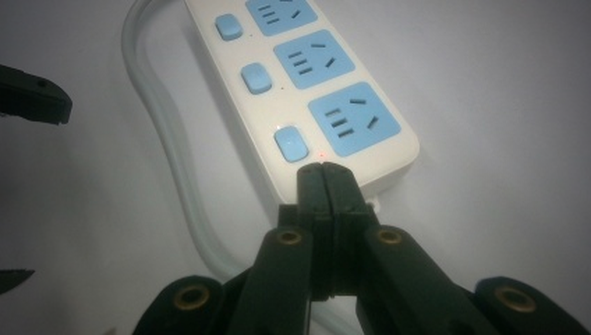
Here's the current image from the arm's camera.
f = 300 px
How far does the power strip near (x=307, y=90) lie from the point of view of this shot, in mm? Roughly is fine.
153 mm
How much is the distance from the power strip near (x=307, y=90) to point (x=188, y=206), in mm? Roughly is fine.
85 mm
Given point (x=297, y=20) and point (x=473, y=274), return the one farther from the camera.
point (x=297, y=20)
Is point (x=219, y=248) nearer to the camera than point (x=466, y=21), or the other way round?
point (x=219, y=248)
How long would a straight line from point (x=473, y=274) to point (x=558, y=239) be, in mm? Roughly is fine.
50 mm
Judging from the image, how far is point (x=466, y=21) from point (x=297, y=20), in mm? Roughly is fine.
130 mm
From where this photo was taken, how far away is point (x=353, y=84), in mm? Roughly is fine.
154 mm
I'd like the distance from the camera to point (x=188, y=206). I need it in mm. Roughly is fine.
156 mm
